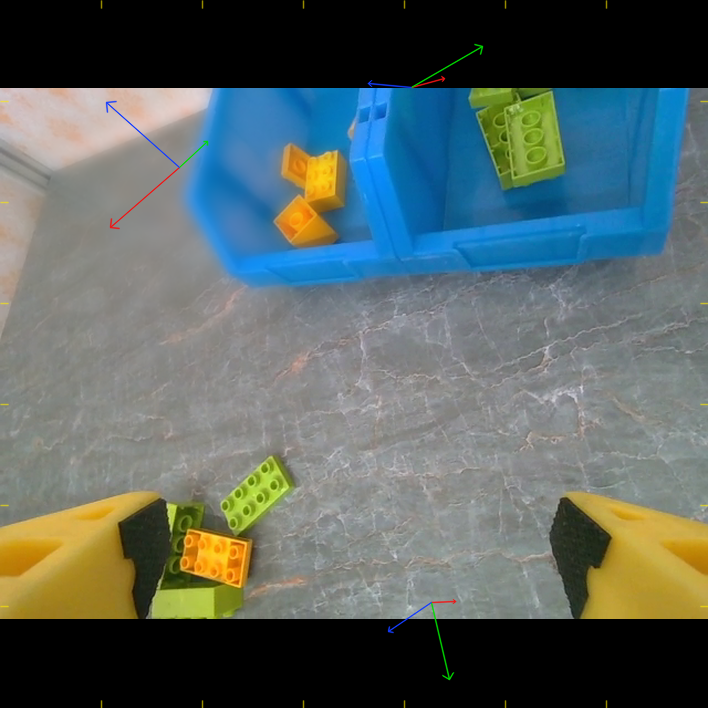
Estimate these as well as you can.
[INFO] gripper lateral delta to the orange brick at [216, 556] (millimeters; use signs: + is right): -111
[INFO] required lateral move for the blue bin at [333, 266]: left
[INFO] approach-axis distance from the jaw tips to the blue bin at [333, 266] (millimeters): 252
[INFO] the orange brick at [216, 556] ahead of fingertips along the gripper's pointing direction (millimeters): 161
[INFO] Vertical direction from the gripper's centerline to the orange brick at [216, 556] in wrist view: down
